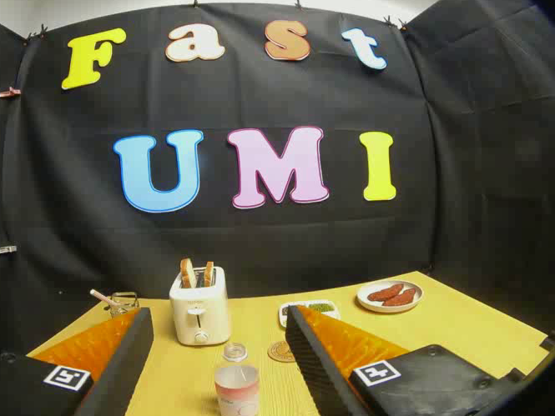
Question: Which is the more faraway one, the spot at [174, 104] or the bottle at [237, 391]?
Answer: the spot at [174, 104]

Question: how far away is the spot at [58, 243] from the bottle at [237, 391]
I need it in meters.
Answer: 0.869m

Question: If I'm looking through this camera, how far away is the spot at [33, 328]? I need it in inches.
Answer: 26.9in

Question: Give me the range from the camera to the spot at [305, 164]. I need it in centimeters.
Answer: 98.0cm

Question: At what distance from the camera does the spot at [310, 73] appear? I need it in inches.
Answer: 39.5in

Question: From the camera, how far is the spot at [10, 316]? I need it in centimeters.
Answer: 57.5cm

